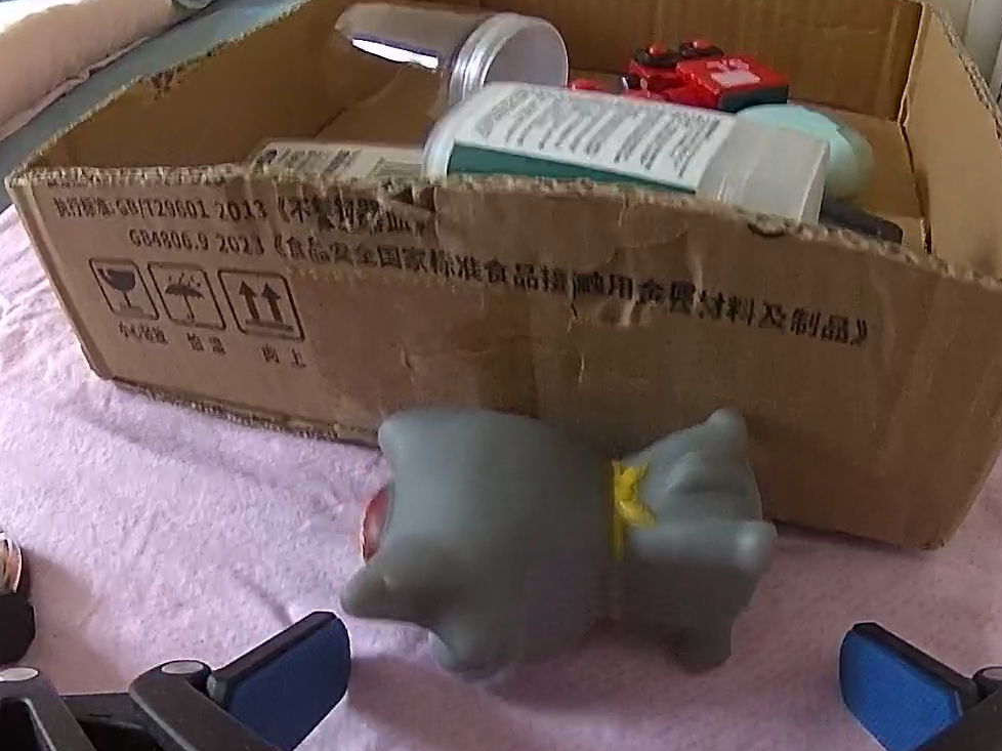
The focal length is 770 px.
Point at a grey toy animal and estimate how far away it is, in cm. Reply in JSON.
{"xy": [562, 555], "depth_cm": 13.0}
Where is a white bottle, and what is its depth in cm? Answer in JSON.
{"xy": [624, 145], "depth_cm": 14.4}
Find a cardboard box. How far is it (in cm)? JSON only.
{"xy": [522, 320], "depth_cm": 14.6}
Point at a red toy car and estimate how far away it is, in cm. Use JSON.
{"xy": [706, 74], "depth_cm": 26.5}
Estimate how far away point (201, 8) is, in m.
0.773
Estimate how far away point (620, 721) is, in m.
0.145
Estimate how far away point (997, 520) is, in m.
0.178
